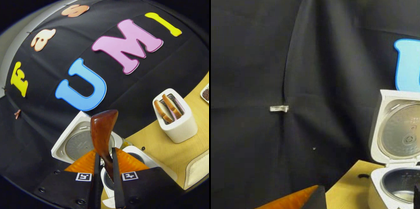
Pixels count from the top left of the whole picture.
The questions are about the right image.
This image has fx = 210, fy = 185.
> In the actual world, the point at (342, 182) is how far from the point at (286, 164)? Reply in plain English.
They're about 46.2 cm apart.
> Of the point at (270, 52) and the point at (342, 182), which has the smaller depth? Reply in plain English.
Closer: the point at (342, 182)
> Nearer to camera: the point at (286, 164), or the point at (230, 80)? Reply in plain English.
The point at (230, 80) is in front.
